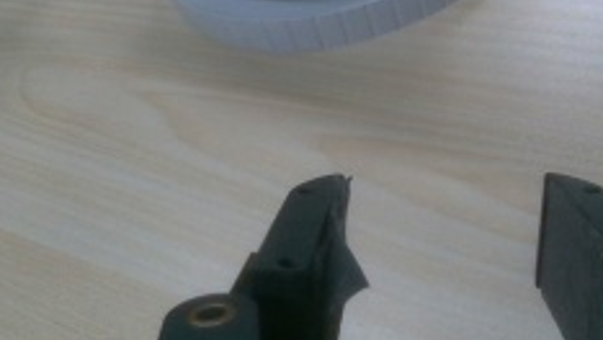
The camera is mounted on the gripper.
How far do you reckon point (173,42) is from point (300,6)?
A: 0.104 meters B: 0.165 meters C: 0.041 meters D: 0.065 meters
D
For point (300,6) and point (405,240), which is farther from the camera?
A: point (405,240) B: point (300,6)
B
Range to point (215,117)?
A: 0.325 meters B: 0.744 meters C: 0.214 meters D: 0.492 meters
C
